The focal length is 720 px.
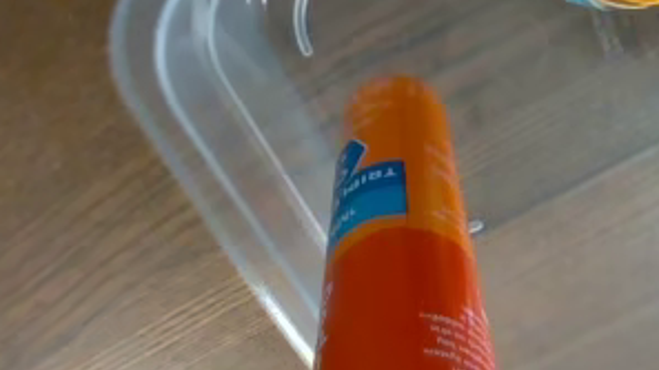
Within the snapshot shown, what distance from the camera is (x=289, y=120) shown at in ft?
0.763

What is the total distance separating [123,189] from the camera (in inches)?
9.53

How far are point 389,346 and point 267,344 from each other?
17.3 centimetres

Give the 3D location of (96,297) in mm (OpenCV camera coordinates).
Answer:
(-78, 39, 255)

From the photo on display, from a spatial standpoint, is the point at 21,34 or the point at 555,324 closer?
the point at 21,34

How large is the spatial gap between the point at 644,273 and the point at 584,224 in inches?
1.24

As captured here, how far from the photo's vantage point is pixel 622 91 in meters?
0.225

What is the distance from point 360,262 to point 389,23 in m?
0.126

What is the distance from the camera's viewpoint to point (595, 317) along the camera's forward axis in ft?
0.831

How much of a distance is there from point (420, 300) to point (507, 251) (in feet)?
0.502

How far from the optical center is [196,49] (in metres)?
0.226

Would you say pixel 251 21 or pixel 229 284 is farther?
pixel 229 284

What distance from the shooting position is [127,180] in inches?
9.48

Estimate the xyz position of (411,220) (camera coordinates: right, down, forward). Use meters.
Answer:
(0.014, 0.006, 0.117)

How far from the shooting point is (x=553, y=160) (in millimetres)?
234

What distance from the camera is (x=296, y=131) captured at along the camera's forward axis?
0.234 metres

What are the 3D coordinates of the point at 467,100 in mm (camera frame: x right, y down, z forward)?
(44, -27, 228)

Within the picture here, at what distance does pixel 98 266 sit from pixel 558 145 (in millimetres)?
158

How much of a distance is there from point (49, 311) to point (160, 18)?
0.108 metres

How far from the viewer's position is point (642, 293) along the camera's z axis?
24.9cm
